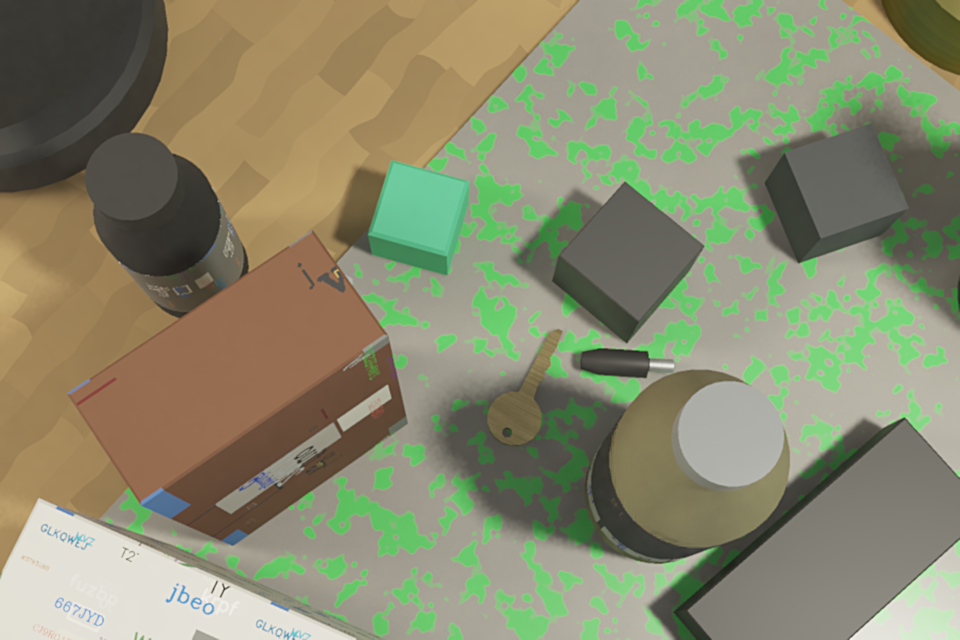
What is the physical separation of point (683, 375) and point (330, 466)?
14.9 cm

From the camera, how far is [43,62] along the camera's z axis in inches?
19.99

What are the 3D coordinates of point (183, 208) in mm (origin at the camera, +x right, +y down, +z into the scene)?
(-100, -37, 472)

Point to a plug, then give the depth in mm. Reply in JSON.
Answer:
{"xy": [623, 363], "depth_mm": 550}

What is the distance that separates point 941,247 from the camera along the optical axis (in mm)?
574

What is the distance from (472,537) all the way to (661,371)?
0.099 m

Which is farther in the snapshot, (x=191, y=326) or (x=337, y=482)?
(x=337, y=482)

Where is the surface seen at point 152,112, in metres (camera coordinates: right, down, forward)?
(-0.136, -0.086, 0.584)

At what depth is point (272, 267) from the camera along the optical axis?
39.9 centimetres

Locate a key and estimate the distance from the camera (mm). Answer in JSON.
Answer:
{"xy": [522, 402], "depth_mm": 553}

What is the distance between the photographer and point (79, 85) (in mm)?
549

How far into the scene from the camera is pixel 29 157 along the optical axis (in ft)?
1.788

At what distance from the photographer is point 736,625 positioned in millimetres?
510

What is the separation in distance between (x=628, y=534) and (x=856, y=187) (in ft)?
0.543

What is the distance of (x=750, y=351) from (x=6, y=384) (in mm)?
297

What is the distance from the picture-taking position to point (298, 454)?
18.26 inches

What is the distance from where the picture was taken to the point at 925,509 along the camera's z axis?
1.709 feet

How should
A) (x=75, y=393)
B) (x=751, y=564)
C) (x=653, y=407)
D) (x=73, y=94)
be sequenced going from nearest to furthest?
1. (x=75, y=393)
2. (x=653, y=407)
3. (x=751, y=564)
4. (x=73, y=94)

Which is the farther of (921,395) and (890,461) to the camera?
(921,395)
